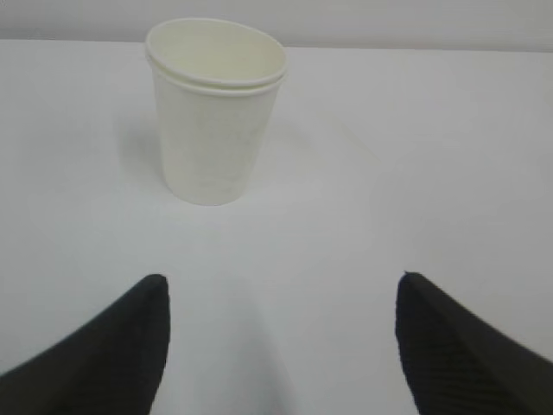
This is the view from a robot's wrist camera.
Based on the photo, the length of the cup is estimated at 10.5 centimeters.
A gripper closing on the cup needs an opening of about 5.9 centimeters.
